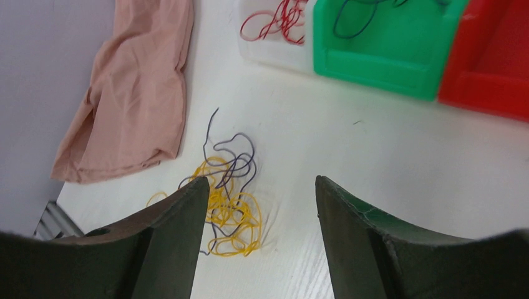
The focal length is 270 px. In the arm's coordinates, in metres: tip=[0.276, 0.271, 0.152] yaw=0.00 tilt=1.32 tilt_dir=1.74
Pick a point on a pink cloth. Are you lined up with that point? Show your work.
Pink cloth: pixel (123, 134)
Spot straight below the gripper: (340, 213)
Offset right in the image ≈ -0.388 m
Offset up in the image ≈ 0.176 m
Image right, in the arm's axes = (cos(yaw), sin(yaw)) = (cos(0.00), sin(0.00)) = (1.000, 0.000)
Image up, in the arm's axes = (-sin(yaw), cos(yaw)) = (0.000, 1.000)
Move = offset right × image right + offset up × image up = -0.388 × (1.000, 0.000) + 0.176 × (0.000, 1.000) = (-0.388, 0.176) m
Goal = tip + move = (0.276, 0.271) + (-0.388, 0.176) = (-0.112, 0.447) m
Distance to move = √((-0.388)² + 0.176²) = 0.426 m
Lined up (within 0.02 m)? 0.426 ≥ 0.02, so no
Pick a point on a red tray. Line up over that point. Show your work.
Red tray: pixel (485, 78)
Spot straight below the gripper: (340, 213)
Offset right in the image ≈ 0.127 m
Offset up in the image ≈ 0.076 m
Image right, in the arm's axes = (cos(yaw), sin(yaw)) = (cos(0.00), sin(0.00)) = (1.000, 0.000)
Image up, in the arm's axes = (-sin(yaw), cos(yaw)) = (0.000, 1.000)
Move = offset right × image right + offset up × image up = 0.127 × (1.000, 0.000) + 0.076 × (0.000, 1.000) = (0.127, 0.076) m
Goal = tip + move = (0.276, 0.271) + (0.127, 0.076) = (0.403, 0.347) m
Distance to move = √(0.127² + 0.076²) = 0.148 m
Already lined up (within 0.02 m)? 0.148 ≥ 0.02, so no
